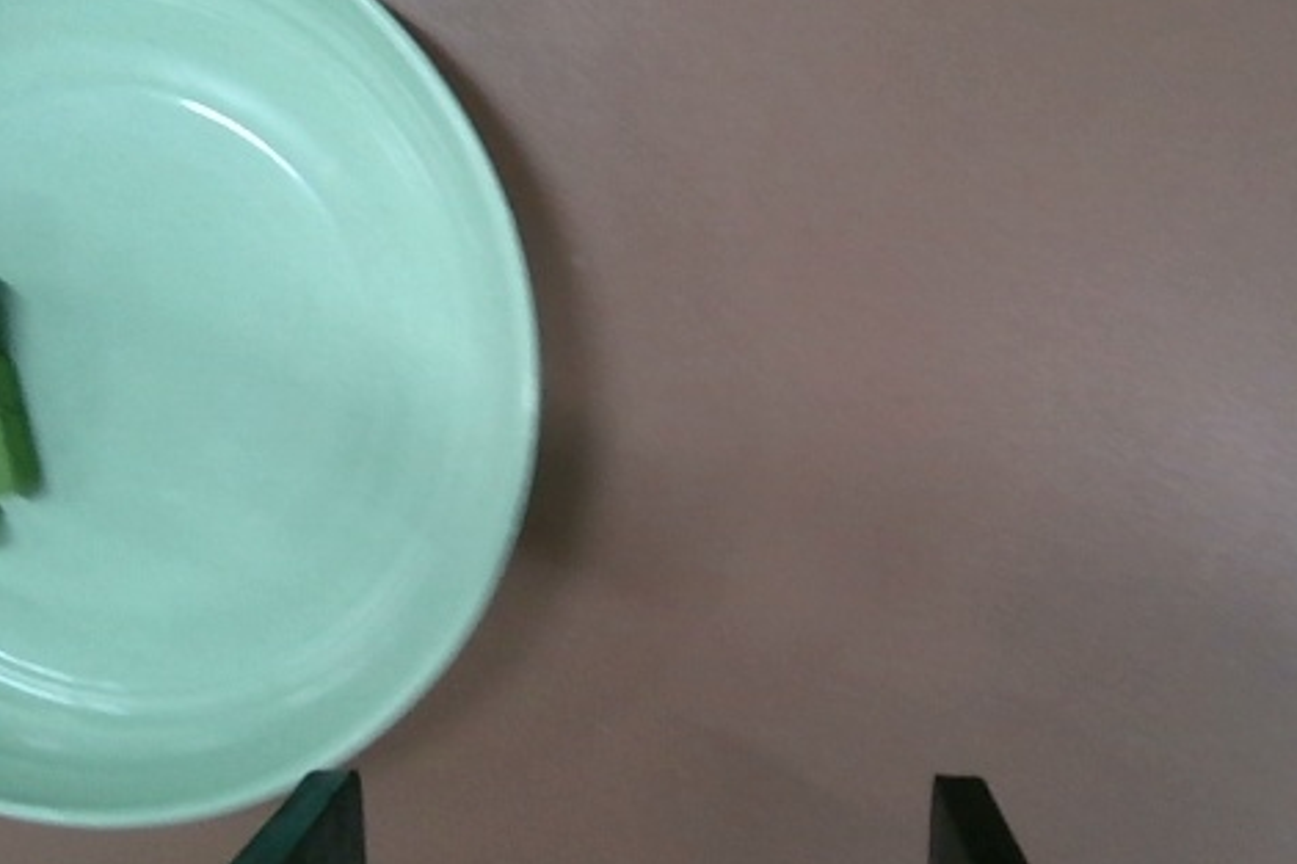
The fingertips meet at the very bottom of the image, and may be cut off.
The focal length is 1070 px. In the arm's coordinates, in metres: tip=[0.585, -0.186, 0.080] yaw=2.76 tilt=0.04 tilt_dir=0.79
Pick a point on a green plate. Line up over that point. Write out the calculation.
Green plate: pixel (111, 97)
Going straight down, the gripper lands at: (675, 658)
Gap right in the image ≈ -0.118 m
Gap up in the image ≈ 0.129 m
Image right, in the arm's axes = (cos(yaw), sin(yaw)) = (cos(2.76), sin(2.76)) = (-0.928, 0.372)
Image up, in the arm's axes = (-sin(yaw), cos(yaw)) = (-0.372, -0.928)
Move = gap right * image right + gap up * image up = -0.118 * (-0.928, 0.372) + 0.129 * (-0.372, -0.928) = (0.062, -0.164) m
Goal = tip + move = (0.585, -0.186) + (0.062, -0.164) = (0.647, -0.350) m
Distance to move = sqrt(0.062^2 + (-0.164)^2) = 0.175 m
Lined up before the move (within 0.02 m)? 0.175 >= 0.02, so no
